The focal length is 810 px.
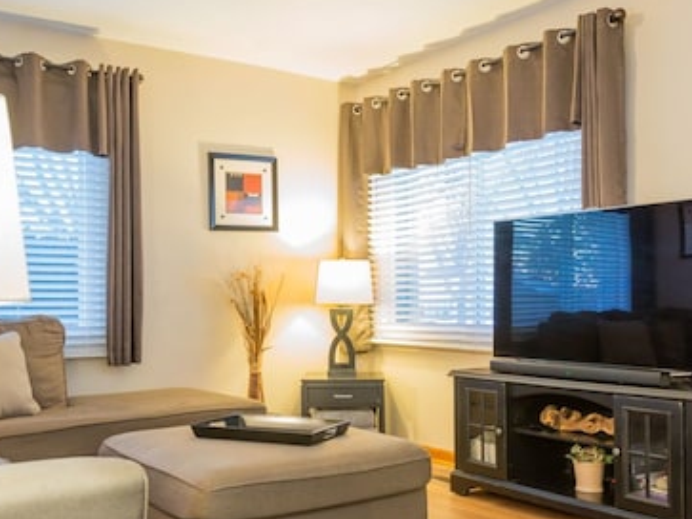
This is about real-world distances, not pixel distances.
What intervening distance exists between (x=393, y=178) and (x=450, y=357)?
4.11 ft

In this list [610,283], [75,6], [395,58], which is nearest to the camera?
[610,283]

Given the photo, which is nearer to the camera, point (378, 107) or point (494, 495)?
point (494, 495)

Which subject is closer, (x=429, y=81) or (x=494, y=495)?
(x=494, y=495)

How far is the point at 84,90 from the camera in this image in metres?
4.37

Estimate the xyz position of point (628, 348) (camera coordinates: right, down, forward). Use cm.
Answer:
(123, 39, 351)

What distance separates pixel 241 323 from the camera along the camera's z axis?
5.01m

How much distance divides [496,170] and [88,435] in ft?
8.43

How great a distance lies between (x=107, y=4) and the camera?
14.0 ft

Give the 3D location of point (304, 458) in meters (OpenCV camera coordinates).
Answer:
(-0.14, 0.65, 2.61)

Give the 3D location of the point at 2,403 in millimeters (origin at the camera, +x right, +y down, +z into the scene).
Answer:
(-1496, 628, 3469)

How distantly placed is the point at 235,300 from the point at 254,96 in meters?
1.30

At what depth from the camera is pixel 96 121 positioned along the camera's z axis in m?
4.43

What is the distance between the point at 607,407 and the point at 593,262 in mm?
659

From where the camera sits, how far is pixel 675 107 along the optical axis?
365 cm

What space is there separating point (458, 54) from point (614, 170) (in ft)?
4.60

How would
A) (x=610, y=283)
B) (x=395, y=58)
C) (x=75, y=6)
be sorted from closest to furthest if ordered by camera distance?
(x=610, y=283) → (x=75, y=6) → (x=395, y=58)

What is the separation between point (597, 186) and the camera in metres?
3.82

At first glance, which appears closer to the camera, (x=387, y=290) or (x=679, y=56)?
(x=679, y=56)

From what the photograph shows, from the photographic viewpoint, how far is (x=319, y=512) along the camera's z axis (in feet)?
8.57

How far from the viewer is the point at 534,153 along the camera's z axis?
4309 mm

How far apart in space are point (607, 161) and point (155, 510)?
2.52 m

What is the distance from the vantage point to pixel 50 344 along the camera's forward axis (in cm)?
400
